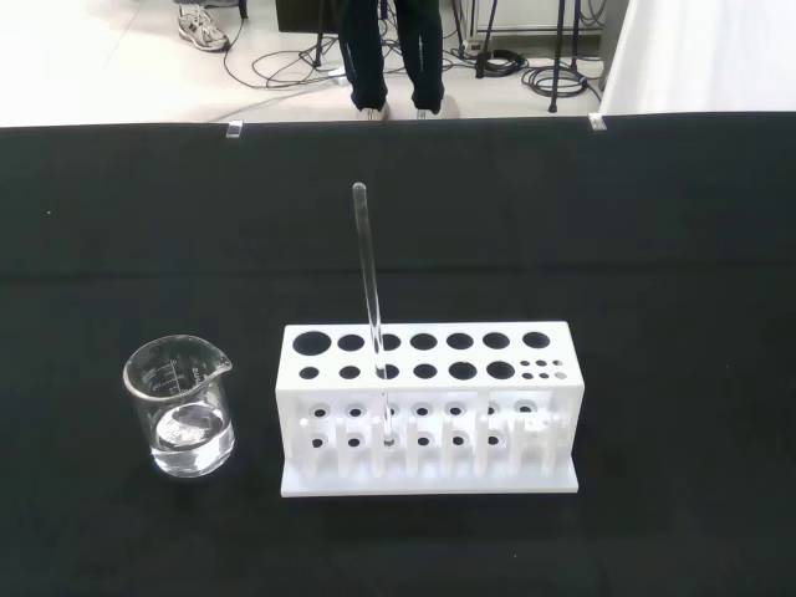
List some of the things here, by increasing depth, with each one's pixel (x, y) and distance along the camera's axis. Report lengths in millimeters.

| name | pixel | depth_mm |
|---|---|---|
| glass stirring rod | [360, 197] | 470 |
| white test tube rack | [462, 408] | 589 |
| glass beaker | [174, 382] | 611 |
| white sneaker | [449, 108] | 2814 |
| black cable | [316, 75] | 2954 |
| black cable | [572, 82] | 2993 |
| black cable | [592, 20] | 3075 |
| black cable | [499, 64] | 3091 |
| white sneaker | [195, 25] | 3136 |

